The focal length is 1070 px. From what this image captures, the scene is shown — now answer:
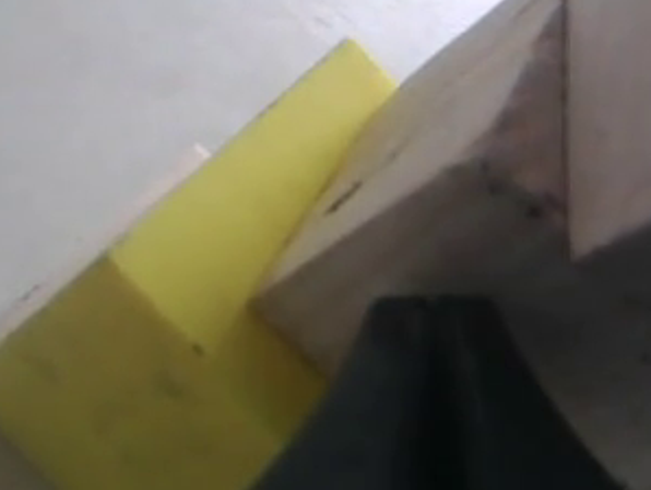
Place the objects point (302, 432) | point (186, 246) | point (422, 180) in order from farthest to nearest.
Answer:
1. point (186, 246)
2. point (422, 180)
3. point (302, 432)

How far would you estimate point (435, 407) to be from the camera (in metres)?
0.102

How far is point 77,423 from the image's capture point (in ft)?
0.547

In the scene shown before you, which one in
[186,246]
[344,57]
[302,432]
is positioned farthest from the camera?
[344,57]

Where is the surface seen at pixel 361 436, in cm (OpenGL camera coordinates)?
(0.3, -1.5, -8.9)

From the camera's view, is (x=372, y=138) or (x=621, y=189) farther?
(x=372, y=138)

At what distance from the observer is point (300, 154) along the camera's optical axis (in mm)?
159

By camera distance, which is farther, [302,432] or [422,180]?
[422,180]

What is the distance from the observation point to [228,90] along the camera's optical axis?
0.336m

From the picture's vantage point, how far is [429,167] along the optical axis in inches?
4.53

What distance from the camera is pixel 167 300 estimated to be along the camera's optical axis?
139 millimetres

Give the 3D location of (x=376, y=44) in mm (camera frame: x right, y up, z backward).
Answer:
(18, 71, -380)

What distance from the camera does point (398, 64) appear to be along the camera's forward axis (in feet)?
1.259

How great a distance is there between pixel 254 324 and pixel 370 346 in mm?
42

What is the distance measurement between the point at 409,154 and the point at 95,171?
0.188 metres

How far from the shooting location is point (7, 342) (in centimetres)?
16.6

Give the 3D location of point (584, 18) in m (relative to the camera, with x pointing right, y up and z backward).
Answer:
(0.030, 0.026, -0.119)

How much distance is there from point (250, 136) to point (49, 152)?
0.153m

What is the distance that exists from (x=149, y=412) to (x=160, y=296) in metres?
0.022

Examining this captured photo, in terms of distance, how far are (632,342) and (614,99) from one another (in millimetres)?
26

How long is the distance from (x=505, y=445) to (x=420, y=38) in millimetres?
322

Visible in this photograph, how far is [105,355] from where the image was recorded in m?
0.151
